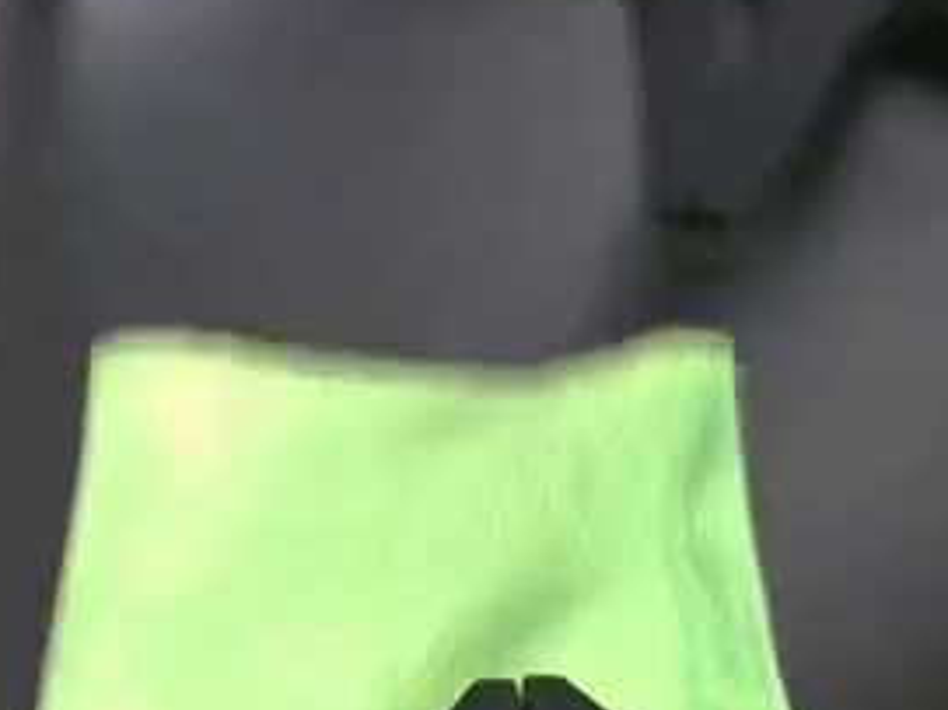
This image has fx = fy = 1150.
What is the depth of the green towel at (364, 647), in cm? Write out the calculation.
Physical size ≈ 15.6 cm
Opposite edges: (50, 647), (771, 647)
Size in the image = 771 - 50 = 721 px
Depth = focal length · physical size / size in the image = 1150 · 15.6 / 721 = 24.9 cm
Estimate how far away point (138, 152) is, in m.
0.302
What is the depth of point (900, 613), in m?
0.275
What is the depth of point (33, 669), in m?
0.219
